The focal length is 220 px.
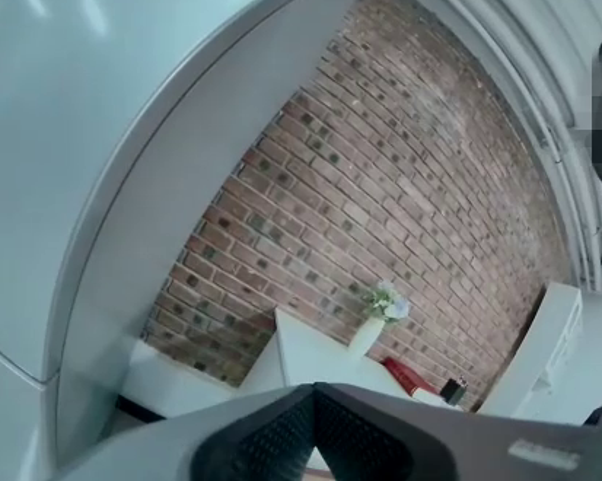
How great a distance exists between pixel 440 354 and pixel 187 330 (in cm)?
129.5

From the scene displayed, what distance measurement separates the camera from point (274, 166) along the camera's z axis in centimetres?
79.0

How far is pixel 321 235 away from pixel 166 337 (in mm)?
717

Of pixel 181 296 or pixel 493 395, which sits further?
pixel 493 395

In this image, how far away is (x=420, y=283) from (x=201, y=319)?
0.96m

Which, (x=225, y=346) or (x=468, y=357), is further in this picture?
(x=468, y=357)

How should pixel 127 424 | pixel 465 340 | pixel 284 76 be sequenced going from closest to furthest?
pixel 284 76, pixel 127 424, pixel 465 340

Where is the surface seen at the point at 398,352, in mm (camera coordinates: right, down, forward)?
(484, 537, 932)

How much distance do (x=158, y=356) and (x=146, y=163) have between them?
81.7cm

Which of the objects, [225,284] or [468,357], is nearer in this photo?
[225,284]

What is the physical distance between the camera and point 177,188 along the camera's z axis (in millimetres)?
345

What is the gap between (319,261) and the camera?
32.85 inches

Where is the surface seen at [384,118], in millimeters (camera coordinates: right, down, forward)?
(341, -525, 869)

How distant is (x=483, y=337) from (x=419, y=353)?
22.64 inches

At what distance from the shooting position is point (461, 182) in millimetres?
966

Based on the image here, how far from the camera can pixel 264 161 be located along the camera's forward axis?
78.2cm

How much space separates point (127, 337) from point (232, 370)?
1.474 feet

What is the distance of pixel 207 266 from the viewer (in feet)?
2.47

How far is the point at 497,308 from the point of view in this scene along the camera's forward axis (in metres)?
1.09

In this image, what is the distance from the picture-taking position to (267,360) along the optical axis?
1.960 feet

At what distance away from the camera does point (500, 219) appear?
3.438ft

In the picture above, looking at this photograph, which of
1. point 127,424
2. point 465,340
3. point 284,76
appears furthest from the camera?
point 465,340

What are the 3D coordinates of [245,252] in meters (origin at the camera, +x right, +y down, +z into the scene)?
(-0.198, 0.042, 0.779)
